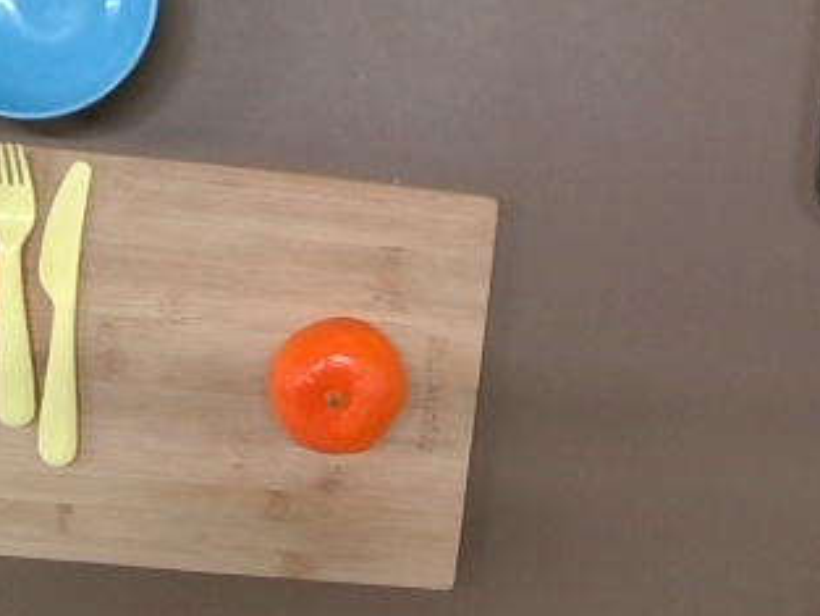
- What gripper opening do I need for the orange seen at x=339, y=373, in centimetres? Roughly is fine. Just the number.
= 7
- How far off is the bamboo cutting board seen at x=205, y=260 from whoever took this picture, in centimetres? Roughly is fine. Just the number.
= 58
